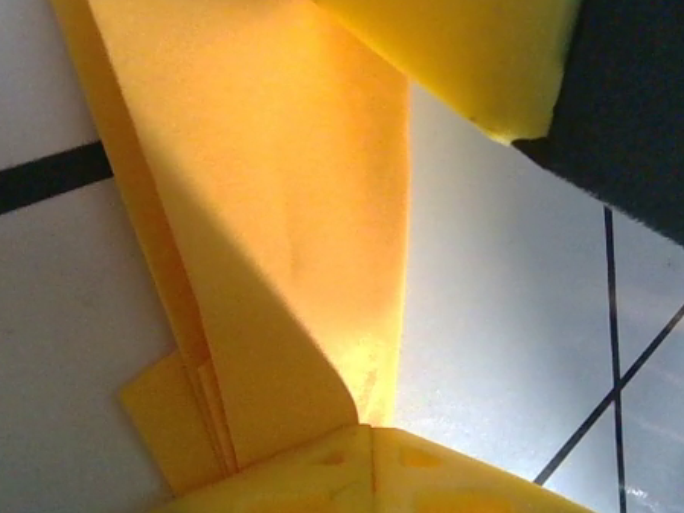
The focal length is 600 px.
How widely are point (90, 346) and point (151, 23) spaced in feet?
0.115

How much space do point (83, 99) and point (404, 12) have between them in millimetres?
34

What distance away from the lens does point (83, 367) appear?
66 millimetres

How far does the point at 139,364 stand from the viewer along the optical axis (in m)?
0.070

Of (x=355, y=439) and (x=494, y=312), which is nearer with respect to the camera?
(x=355, y=439)

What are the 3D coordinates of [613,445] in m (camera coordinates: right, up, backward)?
(0.076, -0.053, -0.167)

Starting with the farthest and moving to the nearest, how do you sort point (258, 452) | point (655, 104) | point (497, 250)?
1. point (497, 250)
2. point (258, 452)
3. point (655, 104)

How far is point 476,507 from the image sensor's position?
0.236 feet

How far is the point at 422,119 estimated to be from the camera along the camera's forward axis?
95 mm

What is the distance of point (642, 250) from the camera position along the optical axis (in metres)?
0.161

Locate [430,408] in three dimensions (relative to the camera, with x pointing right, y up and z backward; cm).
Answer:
(1.6, -2.7, -10.8)

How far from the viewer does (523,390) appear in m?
0.129

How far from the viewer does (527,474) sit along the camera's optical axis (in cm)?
13.7

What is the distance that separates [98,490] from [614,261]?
0.128m

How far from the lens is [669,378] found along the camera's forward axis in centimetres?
19.1

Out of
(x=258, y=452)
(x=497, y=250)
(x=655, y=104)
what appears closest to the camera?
(x=655, y=104)

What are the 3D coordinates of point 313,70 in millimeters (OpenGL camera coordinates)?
(-4, 24, -78)

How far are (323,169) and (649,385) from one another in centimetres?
14.5

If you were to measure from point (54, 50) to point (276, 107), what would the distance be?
2.6 centimetres

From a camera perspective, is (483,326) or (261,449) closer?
(261,449)

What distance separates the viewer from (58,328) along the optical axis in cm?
6.4

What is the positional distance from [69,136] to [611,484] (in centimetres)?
17.1

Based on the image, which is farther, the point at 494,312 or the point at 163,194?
the point at 494,312
